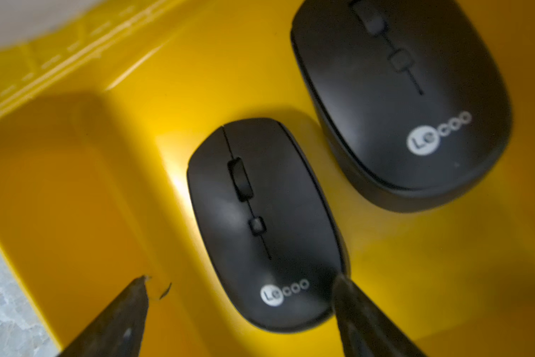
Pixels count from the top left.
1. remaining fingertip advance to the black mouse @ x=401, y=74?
2.6 cm
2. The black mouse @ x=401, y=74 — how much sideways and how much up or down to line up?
Right 5.4 cm, up 7.4 cm
